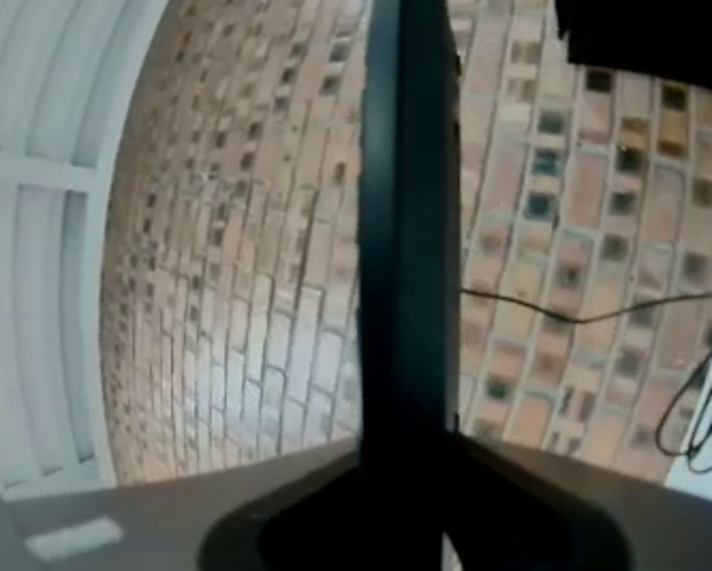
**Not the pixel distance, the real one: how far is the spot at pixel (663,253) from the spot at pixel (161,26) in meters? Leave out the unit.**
1.660

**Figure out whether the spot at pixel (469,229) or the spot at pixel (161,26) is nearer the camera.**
spot at pixel (469,229)

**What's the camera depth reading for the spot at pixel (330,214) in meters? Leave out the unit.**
0.584

